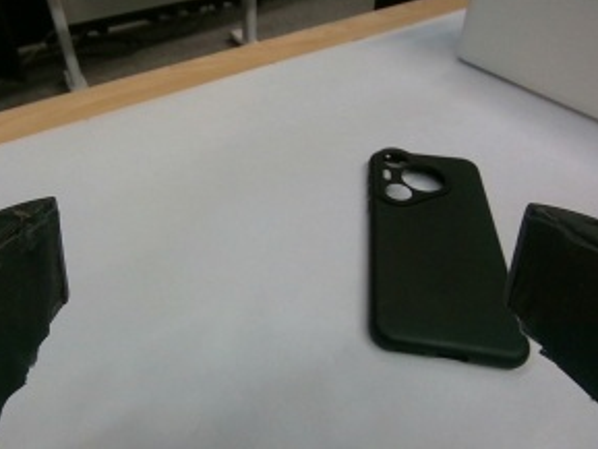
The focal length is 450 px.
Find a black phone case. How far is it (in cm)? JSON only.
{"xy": [439, 315], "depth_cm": 23.4}
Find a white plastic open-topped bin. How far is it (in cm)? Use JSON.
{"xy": [574, 23], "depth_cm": 36.1}
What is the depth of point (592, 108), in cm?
37.5
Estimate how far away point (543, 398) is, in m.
0.211
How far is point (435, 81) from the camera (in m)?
0.438
